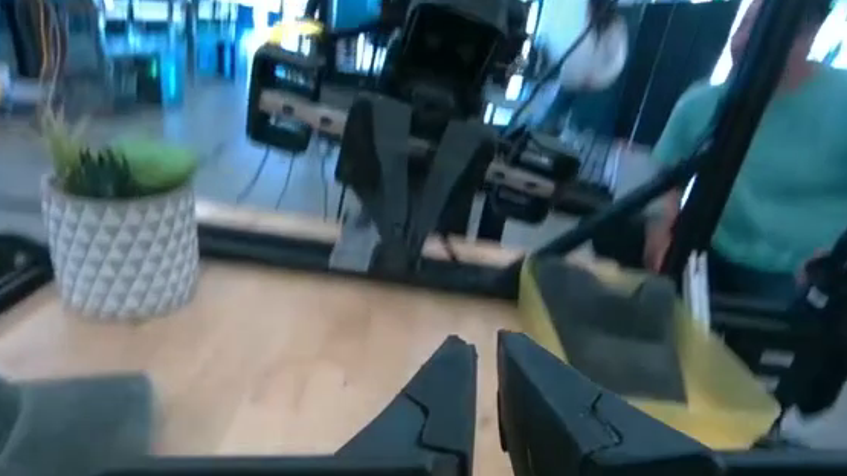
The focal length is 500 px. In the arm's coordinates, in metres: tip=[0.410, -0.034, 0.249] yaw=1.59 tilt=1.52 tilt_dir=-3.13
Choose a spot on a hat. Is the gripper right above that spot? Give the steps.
Hat: pixel (37, 434)
Spot straight below the gripper: below the image
Offset right in the image ~ -0.234 m
Offset up in the image ~ 0.149 m
Image right, in the arm's axes = (cos(yaw), sin(yaw)) = (cos(1.59), sin(1.59)) = (-0.019, 1.000)
Image up, in the arm's axes = (-sin(yaw), cos(yaw)) = (-1.000, -0.019)
Move = offset right * image right + offset up * image up = -0.234 * (-0.019, 1.000) + 0.149 * (-1.000, -0.019) = (-0.145, -0.237) m
Goal = tip + move = (0.410, -0.034) + (-0.145, -0.237) = (0.265, -0.271) m
Length of the move = sqrt((-0.145)**2 + (-0.237)**2) = 0.278 m
Lined up (within 0.02 m)? 0.278 >= 0.02, so no
